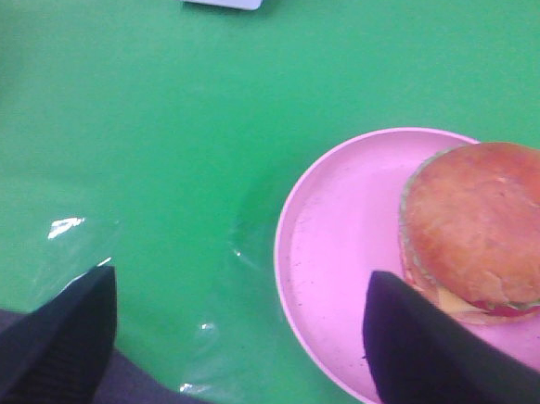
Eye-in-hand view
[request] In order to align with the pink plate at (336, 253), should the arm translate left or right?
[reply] right
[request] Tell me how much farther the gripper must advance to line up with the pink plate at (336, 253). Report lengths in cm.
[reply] 19.5
